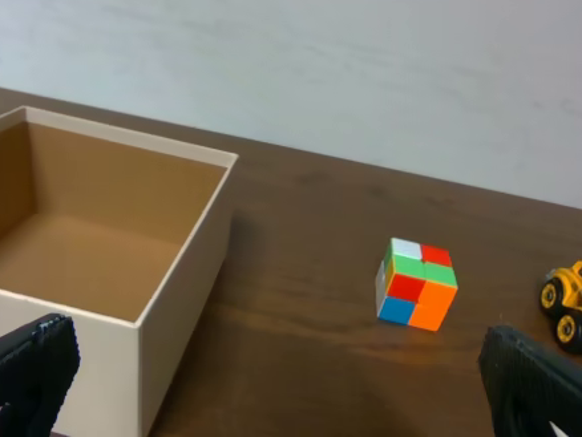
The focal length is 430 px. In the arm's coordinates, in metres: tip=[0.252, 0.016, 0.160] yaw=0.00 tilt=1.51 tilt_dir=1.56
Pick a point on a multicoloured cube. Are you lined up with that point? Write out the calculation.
Multicoloured cube: at (416, 278)
Where the gripper would land if it went straight down: below the image
Gap right in the image ≈ 0.121 m
Gap up in the image ≈ 0.192 m
Image right, in the arm's axes = (cos(yaw), sin(yaw)) = (cos(0.00), sin(0.00)) = (1.000, 0.000)
Image up, in the arm's axes = (-sin(yaw), cos(yaw)) = (0.000, 1.000)
Move = gap right × image right + gap up × image up = 0.121 × (1.000, 0.000) + 0.192 × (0.000, 1.000) = (0.121, 0.192) m
New position = tip + move = (0.252, 0.016) + (0.121, 0.192) = (0.373, 0.208) m
Distance to move = √(0.121² + 0.192²) = 0.227 m
Lined up (within 0.02 m)? 0.227 ≥ 0.02, so no
